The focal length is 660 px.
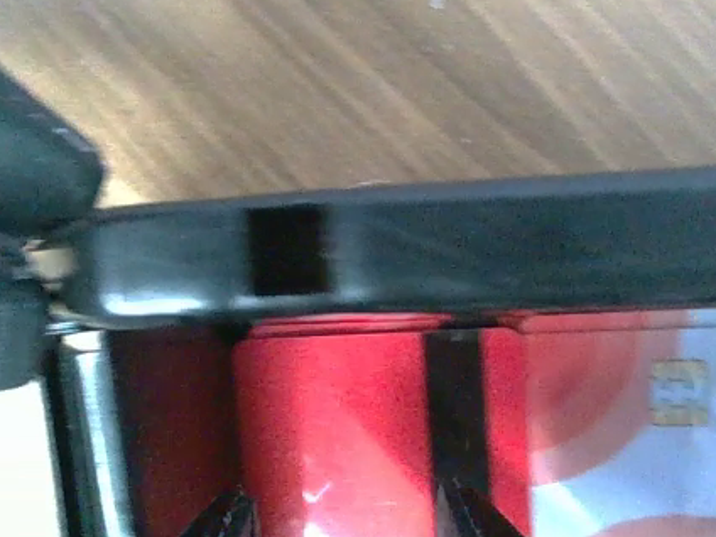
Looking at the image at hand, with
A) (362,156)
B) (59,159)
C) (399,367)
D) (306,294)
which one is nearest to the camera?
(306,294)

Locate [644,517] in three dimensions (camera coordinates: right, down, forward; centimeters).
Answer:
(4.8, 4.1, 10.8)

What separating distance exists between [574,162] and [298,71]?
2.16 inches

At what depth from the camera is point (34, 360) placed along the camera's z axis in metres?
0.070

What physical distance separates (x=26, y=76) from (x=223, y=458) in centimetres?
9.0

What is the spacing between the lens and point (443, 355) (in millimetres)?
107

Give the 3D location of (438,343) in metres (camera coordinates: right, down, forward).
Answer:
(0.013, 0.012, 0.107)

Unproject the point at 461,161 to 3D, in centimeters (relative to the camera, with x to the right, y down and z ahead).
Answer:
(1.9, -2.0, 12.5)

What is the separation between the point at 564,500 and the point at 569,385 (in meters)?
0.020

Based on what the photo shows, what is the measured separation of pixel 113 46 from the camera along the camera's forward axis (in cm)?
13.4

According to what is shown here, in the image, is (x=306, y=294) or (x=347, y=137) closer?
(x=306, y=294)

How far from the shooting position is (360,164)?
128 millimetres

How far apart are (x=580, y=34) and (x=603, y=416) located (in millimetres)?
68

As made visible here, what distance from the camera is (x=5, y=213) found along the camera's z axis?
91 millimetres

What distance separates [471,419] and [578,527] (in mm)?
26

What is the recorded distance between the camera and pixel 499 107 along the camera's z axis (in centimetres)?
12.4

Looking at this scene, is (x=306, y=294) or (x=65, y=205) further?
(x=65, y=205)

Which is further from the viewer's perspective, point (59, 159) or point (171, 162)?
point (171, 162)

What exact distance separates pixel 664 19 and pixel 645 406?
6.8cm

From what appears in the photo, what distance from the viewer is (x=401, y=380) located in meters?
0.107

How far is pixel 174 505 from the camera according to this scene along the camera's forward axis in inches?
3.80

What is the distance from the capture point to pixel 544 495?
10.9 centimetres

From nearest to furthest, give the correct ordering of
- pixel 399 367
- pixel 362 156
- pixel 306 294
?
pixel 306 294, pixel 399 367, pixel 362 156
